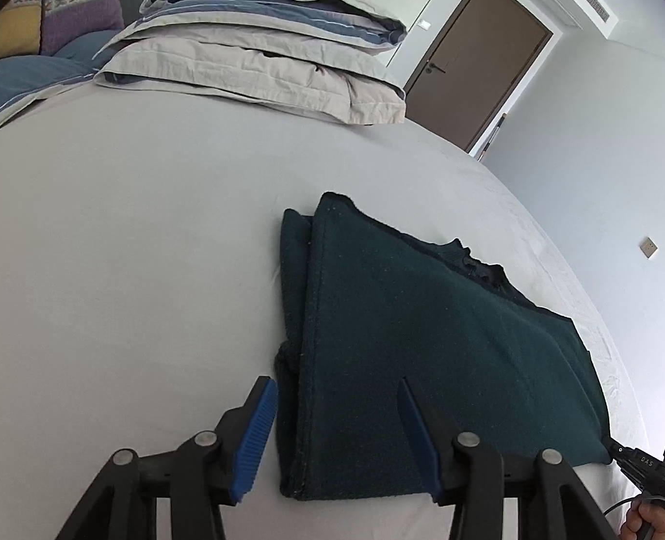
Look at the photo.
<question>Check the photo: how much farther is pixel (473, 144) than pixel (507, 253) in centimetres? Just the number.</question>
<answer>214.9</answer>
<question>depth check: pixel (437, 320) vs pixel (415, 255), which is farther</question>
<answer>pixel (415, 255)</answer>
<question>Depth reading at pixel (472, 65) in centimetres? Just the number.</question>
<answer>209.5</answer>
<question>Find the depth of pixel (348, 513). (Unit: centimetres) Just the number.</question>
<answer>11.8</answer>
